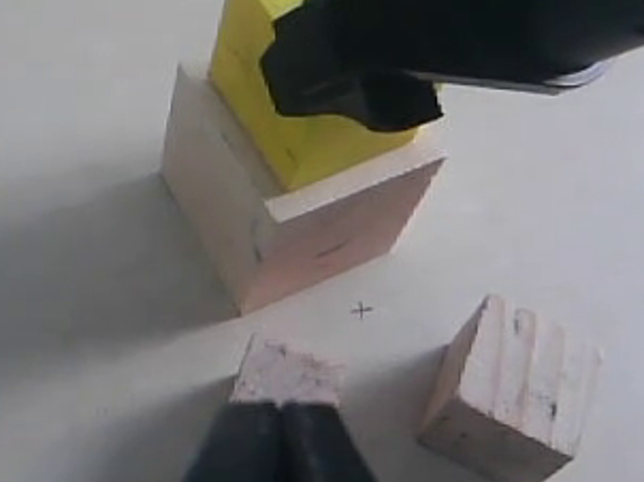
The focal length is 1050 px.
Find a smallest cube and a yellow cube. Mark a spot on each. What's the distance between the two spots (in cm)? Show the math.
Smallest cube: at (510, 404), depth ≈ 39.0 cm
Yellow cube: at (303, 152), depth ≈ 36.3 cm
Offset in the image plane ≈ 12.0 cm
Depth offset = 39.0 − 36.3 = 2.7 cm
Distance = √(offset in the image plane² + depth offset²) = √(12.0² + 2.7²) = 12.3 cm
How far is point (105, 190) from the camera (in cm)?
46.4
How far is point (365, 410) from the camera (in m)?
0.43
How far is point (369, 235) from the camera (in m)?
0.44
